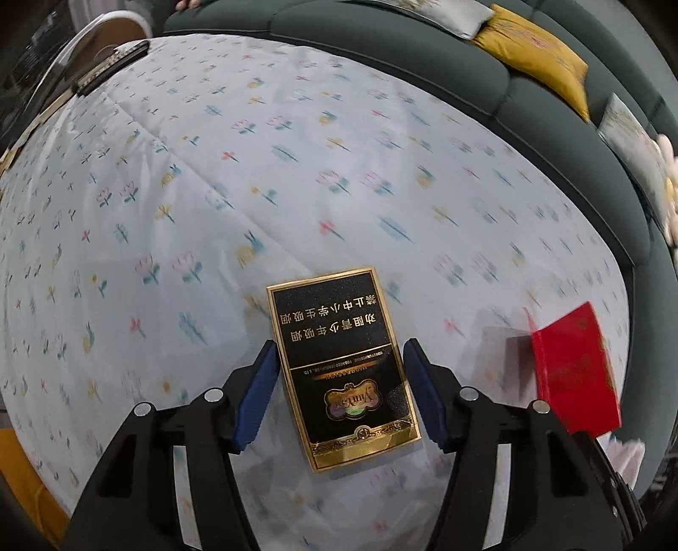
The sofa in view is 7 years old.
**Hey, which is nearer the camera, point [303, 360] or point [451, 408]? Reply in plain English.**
Point [451, 408], by the look of it.

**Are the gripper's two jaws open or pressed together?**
Open, apart from each other

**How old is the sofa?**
The sofa is 7 years old.

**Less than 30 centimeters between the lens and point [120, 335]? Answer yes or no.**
Yes.

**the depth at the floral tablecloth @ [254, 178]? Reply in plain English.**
Its depth is about 16 centimeters.

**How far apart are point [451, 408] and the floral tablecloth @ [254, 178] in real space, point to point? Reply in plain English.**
About 17 centimeters apart.

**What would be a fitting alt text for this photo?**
A robot gripper reaches toward a black and gold box on a table covered with a flowered cloth.

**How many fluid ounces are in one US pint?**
16 fluid ounces

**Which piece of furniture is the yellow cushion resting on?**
The yellow cushion is resting on the dark green sofa.

